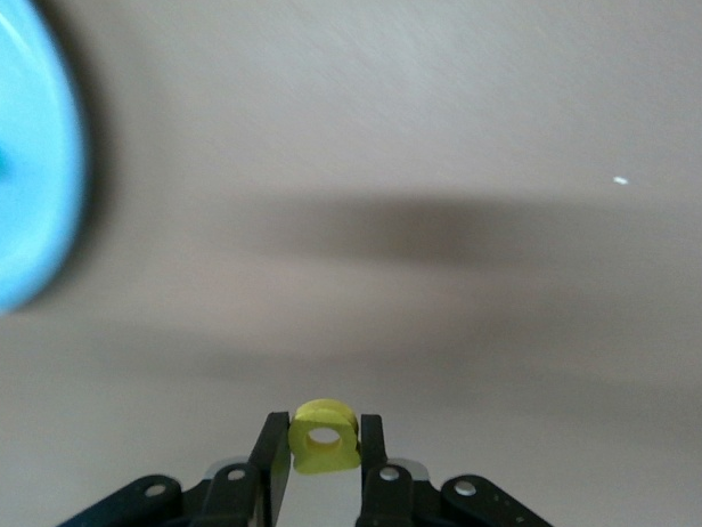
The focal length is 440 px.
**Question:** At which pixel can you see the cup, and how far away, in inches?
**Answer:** I'd need a view that shows the cup, and this one doesn't.

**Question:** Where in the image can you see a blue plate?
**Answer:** column 27, row 165

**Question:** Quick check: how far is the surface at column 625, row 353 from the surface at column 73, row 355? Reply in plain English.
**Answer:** About 11.6 inches apart.

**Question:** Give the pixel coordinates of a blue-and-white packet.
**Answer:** The camera can't see the blue-and-white packet from here.

